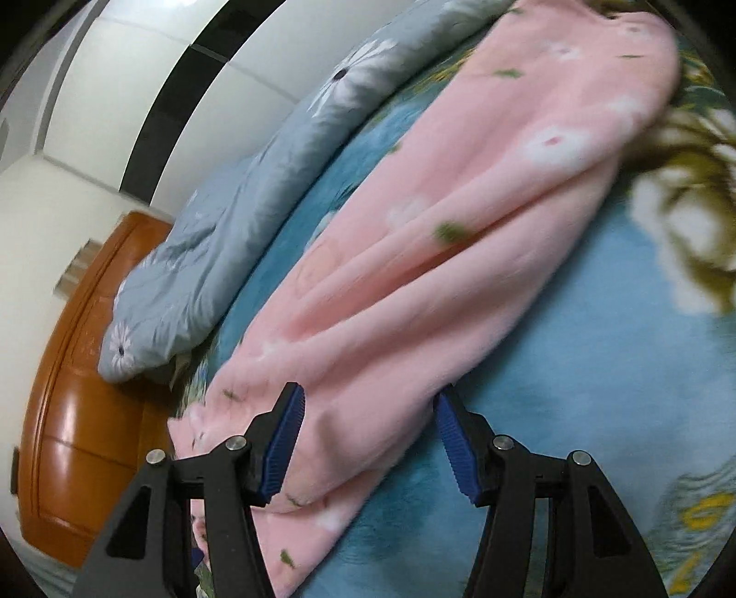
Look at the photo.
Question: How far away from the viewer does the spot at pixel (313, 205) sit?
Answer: It's about 37.8 cm away.

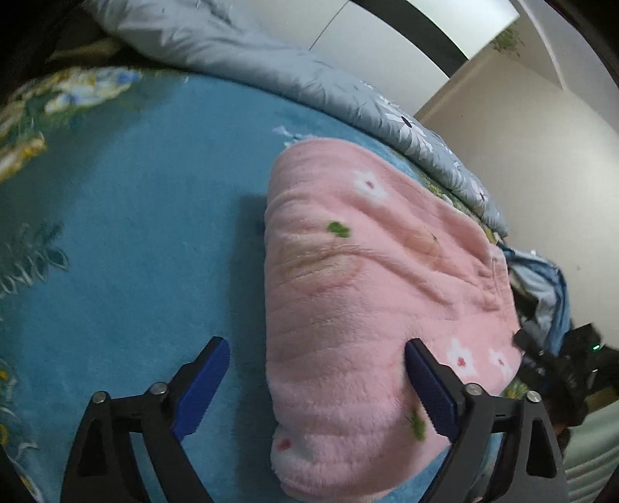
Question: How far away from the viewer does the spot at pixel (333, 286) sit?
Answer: It's about 10.7 cm away.

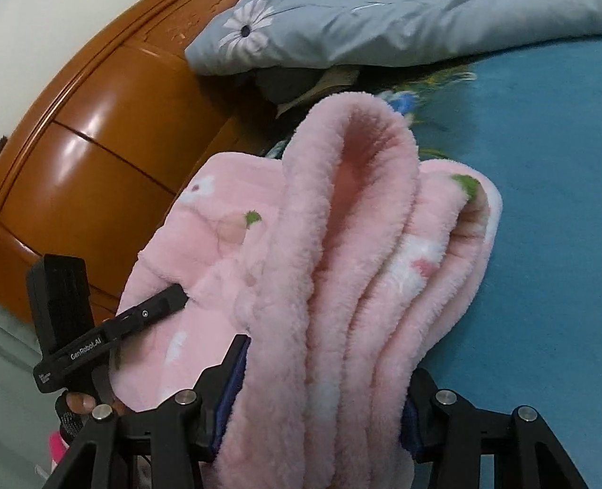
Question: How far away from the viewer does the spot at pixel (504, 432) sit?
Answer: It's about 5.4 cm away.

